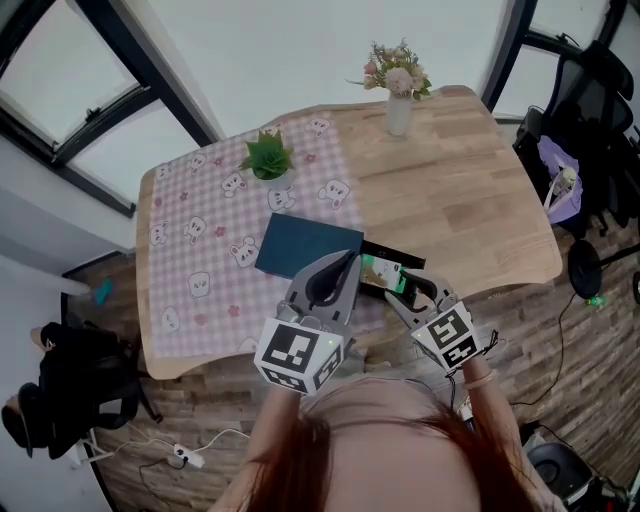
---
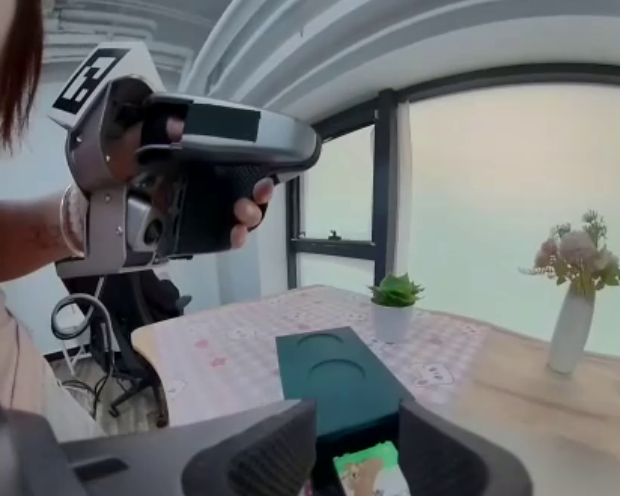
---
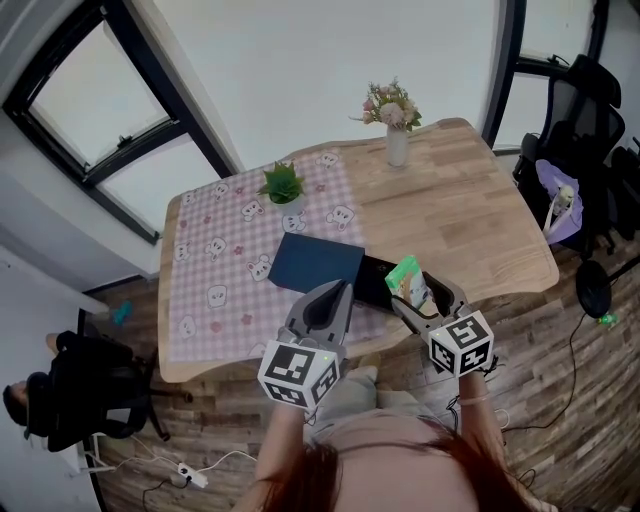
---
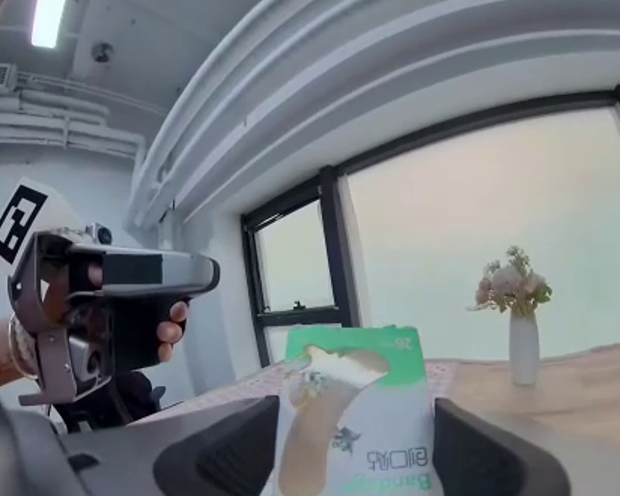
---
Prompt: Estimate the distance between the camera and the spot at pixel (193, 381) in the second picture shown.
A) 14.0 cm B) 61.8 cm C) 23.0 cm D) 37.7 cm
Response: D)

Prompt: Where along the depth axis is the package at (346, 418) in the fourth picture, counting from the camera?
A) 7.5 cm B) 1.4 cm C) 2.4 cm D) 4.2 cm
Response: A)

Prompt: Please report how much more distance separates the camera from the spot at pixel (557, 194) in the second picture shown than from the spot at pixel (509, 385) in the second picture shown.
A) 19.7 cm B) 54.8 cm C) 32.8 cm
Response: C)

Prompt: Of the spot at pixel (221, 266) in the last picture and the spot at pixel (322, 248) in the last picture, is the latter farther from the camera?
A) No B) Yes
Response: A)

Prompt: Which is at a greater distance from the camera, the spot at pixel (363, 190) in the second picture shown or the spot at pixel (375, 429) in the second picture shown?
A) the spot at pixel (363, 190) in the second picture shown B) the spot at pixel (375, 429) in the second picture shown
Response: A)

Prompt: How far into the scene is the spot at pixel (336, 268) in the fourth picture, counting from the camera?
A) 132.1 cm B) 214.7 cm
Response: A)

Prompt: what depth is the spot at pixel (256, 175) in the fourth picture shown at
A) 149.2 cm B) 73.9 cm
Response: A)

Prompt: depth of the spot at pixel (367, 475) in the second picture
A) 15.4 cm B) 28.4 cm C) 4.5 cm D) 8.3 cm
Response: A)

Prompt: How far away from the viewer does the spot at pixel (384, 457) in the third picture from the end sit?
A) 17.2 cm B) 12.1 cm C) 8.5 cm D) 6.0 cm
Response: A)

